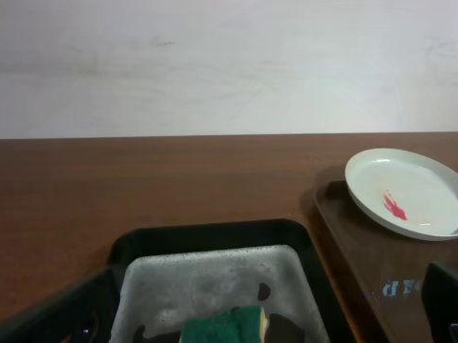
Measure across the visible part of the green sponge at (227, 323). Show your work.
Physical span ~ 6.0 cm
Edge pixels: (185, 323), (265, 323)
Span in the image = 265 - 185 = 80 px
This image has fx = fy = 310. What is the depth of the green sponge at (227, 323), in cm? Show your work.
Depth = focal length * physical span / span in the image = 310 * 6.0 / 80 = 23.2 cm
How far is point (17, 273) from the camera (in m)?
0.291
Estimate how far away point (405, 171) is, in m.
0.496
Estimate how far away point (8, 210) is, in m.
0.369
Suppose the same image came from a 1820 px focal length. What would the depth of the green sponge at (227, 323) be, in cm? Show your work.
Depth = focal length * physical span / span in the image = 1820 * 6.0 / 80 = 136.5 cm
